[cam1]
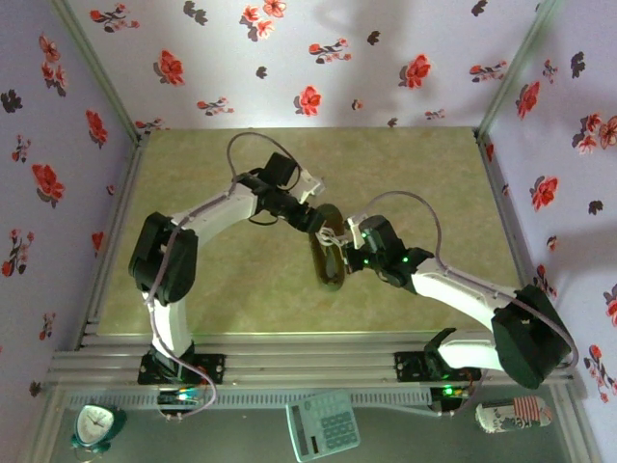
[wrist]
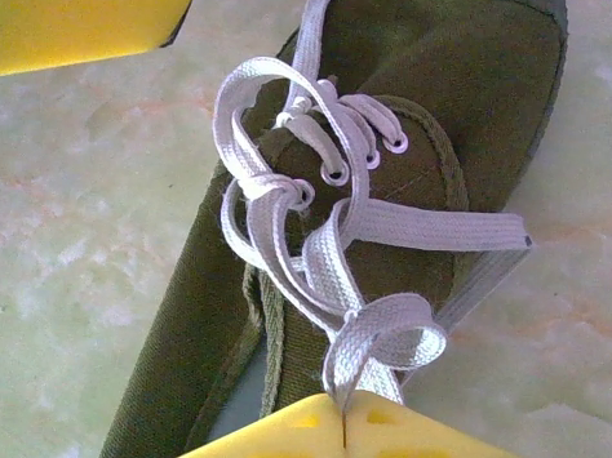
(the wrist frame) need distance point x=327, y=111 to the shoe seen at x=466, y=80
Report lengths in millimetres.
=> 55 millimetres.
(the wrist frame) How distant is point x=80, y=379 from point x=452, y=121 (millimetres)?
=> 173 millimetres.
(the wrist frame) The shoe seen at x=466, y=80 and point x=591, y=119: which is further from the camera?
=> Point x=591, y=119.
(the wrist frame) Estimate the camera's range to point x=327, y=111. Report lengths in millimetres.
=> 127 millimetres.
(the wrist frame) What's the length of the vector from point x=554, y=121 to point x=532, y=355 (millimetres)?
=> 89 millimetres.
